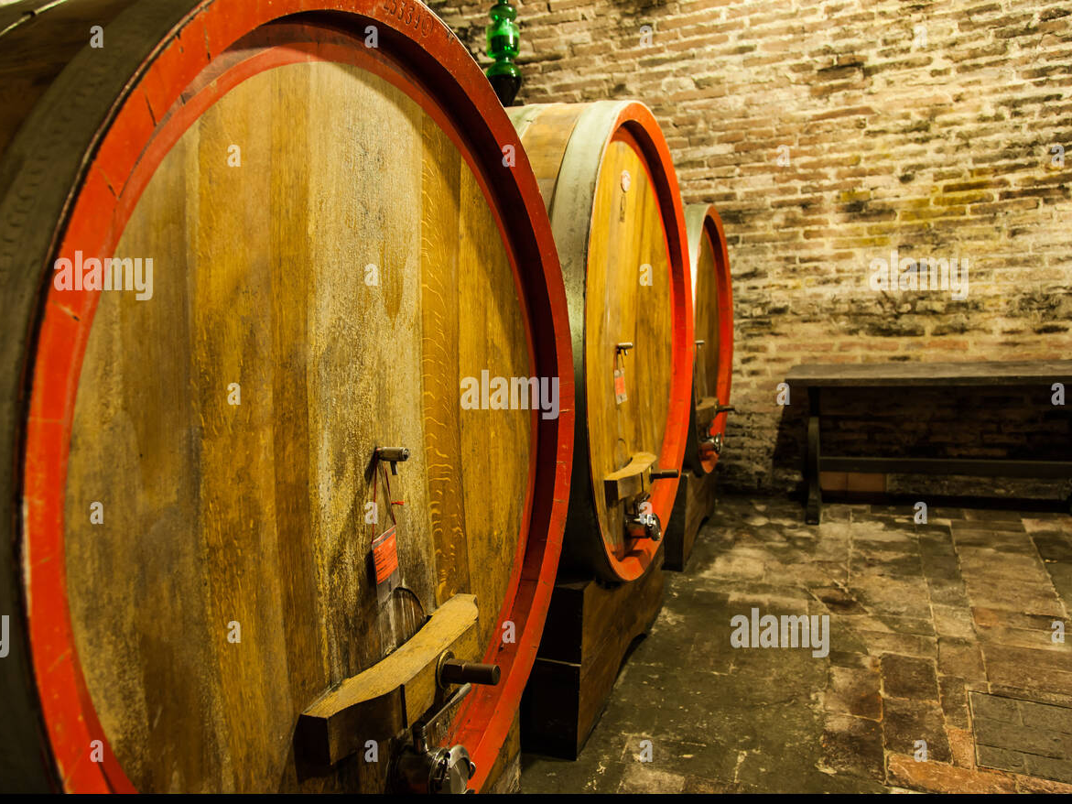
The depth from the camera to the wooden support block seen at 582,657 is 2.80 m.
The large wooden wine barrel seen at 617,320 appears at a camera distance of 2.72 m.
